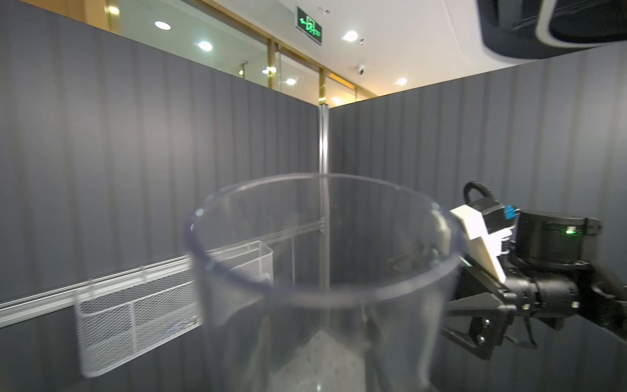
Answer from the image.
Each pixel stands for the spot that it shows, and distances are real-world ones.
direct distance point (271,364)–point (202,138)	628 mm.
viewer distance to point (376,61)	2886 mm.
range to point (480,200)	265 mm.
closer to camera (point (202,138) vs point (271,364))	Point (271,364).
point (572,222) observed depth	254 mm.
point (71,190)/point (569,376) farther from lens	Point (569,376).
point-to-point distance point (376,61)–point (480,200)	3162 mm.
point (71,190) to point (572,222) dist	784 mm.
